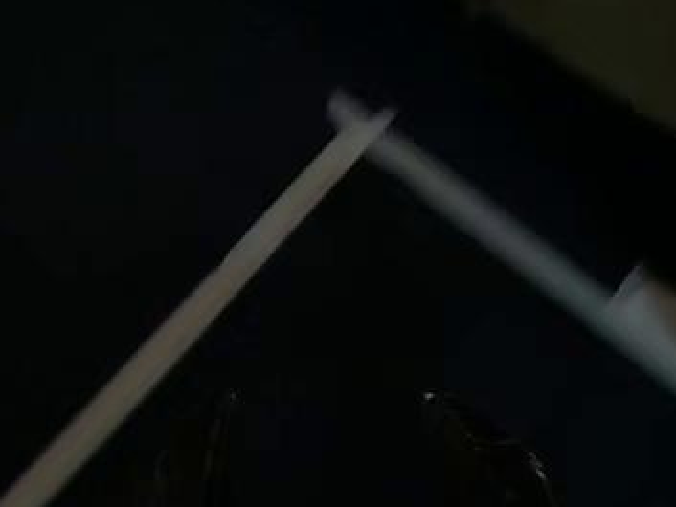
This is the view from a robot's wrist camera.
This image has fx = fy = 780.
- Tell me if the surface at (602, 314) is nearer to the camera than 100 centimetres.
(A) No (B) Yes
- B
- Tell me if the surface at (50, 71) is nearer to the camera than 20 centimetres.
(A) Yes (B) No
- B
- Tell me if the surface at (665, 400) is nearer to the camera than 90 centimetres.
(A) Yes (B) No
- A
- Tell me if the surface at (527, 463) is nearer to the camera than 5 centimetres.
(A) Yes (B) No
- B
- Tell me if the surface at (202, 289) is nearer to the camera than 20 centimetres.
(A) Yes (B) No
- B
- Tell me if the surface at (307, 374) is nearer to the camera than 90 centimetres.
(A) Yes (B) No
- A
